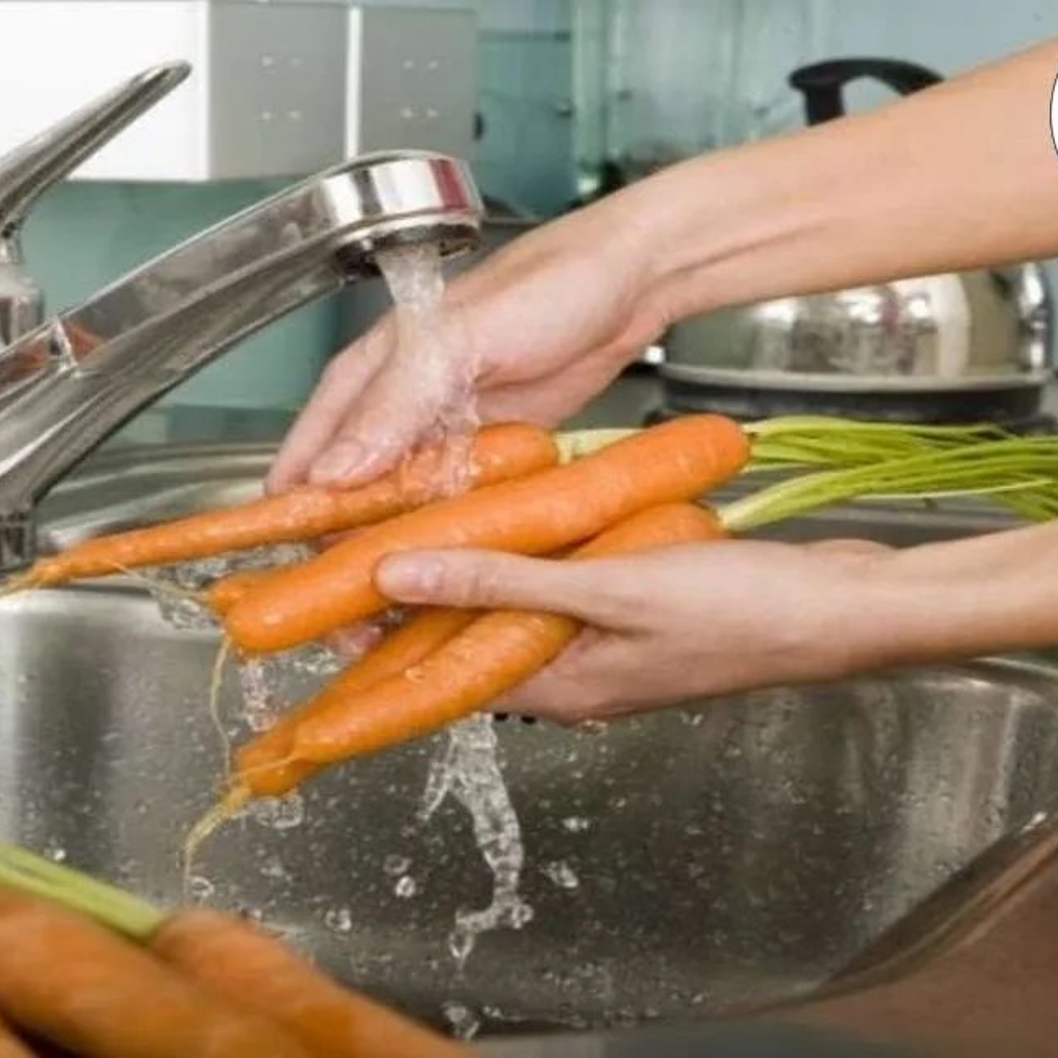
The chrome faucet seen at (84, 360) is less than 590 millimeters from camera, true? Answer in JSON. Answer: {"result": false}
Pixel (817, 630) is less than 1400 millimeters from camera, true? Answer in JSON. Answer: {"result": true}
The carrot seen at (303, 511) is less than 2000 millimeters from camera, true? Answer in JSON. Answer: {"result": true}
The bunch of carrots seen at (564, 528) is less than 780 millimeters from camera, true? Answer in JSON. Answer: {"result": false}
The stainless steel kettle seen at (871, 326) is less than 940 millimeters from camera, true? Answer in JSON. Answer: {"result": false}
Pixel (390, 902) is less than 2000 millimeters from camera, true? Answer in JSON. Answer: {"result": true}
